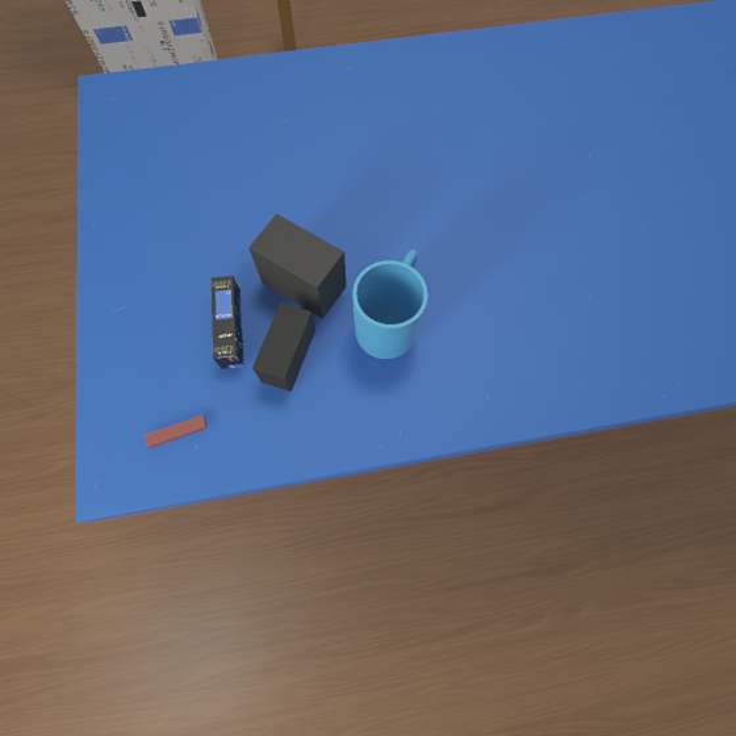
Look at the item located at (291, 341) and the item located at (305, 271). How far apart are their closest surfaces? 1.7 cm
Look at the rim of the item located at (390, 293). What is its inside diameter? 7.1 cm
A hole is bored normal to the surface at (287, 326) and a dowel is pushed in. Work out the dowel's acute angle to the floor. 90 deg
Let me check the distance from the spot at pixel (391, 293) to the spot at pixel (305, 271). 10.9 cm
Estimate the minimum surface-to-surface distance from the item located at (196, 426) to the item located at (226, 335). 6.0 cm
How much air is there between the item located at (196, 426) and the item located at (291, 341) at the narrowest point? 7.6 cm
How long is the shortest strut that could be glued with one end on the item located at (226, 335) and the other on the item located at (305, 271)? 2.8 cm
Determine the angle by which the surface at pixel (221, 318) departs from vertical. 90 deg
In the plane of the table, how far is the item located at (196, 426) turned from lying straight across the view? 20 deg
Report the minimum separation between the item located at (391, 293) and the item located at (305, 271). 3.4 cm
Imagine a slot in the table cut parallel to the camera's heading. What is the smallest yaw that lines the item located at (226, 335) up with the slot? 10 deg
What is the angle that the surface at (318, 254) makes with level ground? 0 deg
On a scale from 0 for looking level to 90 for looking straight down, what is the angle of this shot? 71 deg
